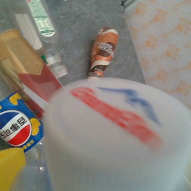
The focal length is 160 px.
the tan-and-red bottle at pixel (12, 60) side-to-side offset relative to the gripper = left by 12.3 cm
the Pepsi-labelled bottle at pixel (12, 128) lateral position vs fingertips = left by 11.4 cm
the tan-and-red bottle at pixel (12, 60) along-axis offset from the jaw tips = 15.8 cm
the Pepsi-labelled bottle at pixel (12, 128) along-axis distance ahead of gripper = 10.3 cm
